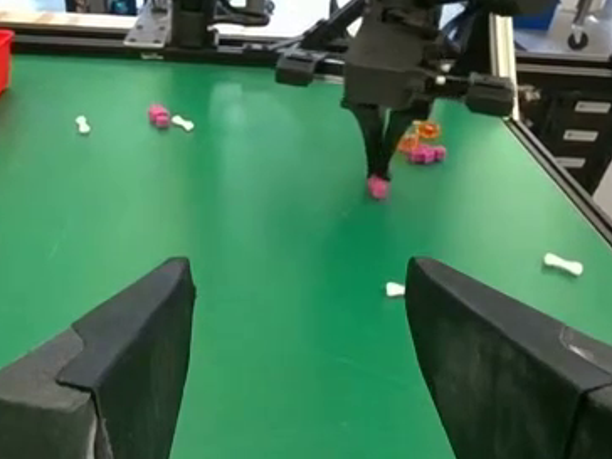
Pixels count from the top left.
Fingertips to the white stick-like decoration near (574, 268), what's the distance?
About 362 mm.
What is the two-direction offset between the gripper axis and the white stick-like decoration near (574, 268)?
224 mm right; 131 mm down.
